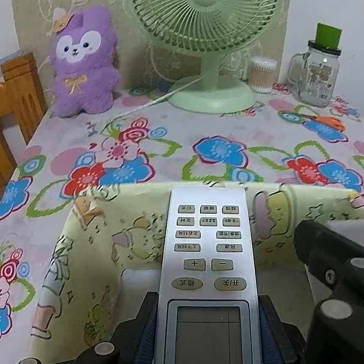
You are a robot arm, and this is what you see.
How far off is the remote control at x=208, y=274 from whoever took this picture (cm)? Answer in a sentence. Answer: From where the picture was taken, the remote control at x=208, y=274 is about 11.0cm away.
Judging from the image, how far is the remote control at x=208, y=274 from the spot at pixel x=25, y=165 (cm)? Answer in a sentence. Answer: A string stretched from the remote control at x=208, y=274 to the spot at pixel x=25, y=165 would measure 37.5cm.
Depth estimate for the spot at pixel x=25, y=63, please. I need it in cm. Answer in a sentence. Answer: Relative to the camera, the spot at pixel x=25, y=63 sits at a depth of 43.4cm.
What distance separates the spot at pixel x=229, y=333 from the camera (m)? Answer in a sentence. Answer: The range from the camera to the spot at pixel x=229, y=333 is 0.091m.
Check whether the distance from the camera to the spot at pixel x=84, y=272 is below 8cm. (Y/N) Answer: N
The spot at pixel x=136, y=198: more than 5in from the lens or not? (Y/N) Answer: Y
